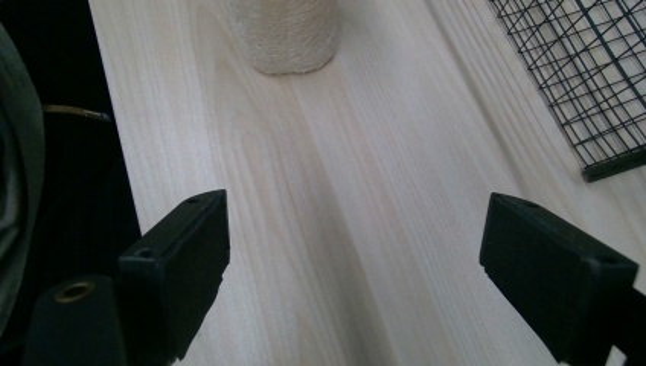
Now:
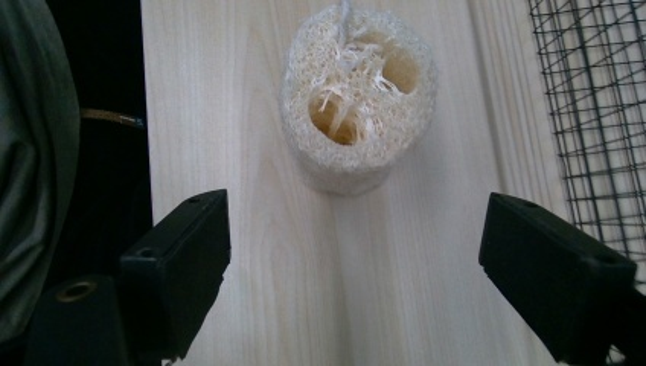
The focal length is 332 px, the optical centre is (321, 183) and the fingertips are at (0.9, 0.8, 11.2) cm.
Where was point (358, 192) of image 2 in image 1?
[313, 68]
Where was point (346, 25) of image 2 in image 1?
out of view
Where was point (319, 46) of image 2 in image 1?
out of view
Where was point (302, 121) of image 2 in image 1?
out of view
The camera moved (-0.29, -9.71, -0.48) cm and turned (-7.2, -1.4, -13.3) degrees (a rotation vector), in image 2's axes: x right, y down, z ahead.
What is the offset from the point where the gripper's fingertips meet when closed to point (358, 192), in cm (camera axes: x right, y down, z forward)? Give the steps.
Match in image 1: (313, 68)
Lens distortion: small
With the camera's turn undone = (313, 68) rotated by (7.2, 1.4, 13.3) degrees = (354, 21)
Disparity in y = 21 − 192 = -171 px
Pixels from centre = 21 − 183 = -162 px
Depth = (focal length × move down − pixels from centre × move ahead) ÷ disparity = (332 × (-9.71) − (-162) × (-0.48)) ÷ (-171) = (-3223.72 − 77.76) ÷ (-171) = -3301.48 ÷ (-171) = 19.3 cm
Right of the camera = (x − centre x) × depth ÷ focal length = (358 − 321) × 19.3 ÷ 332 = 2.2 cm
Down from the camera = (y − centre y) × depth ÷ focal length = (192 − 183) × 19.3 ÷ 332 = 0.5 cm
From the fingertips = (right, down, depth) − fingertips = (2.2, 0.5, 19.3) − (0.9, 0.8, 11.2) = (1.3, -0.3, 8.1) cm
Between the fingers? no
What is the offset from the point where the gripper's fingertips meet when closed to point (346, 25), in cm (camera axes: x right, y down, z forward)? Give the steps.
Match in image 1: out of view, so can't triangulate
Depth ≈ 12.0 cm
Right of the camera = (x − centre x) × depth ÷ focal length = (346 − 321) × 12.0 ÷ 332 = 0.9 cm
Down from the camera = (y − centre y) × depth ÷ focal length = (25 − 183) × 12.0 ÷ 332 = -5.7 cm
From the fingertips = (right, down, depth) − fingertips = (0.9, -5.7, 12.0) − (0.9, 0.8, 11.2) = (0.0, -6.5, 0.8) cm
Between the fingers? no
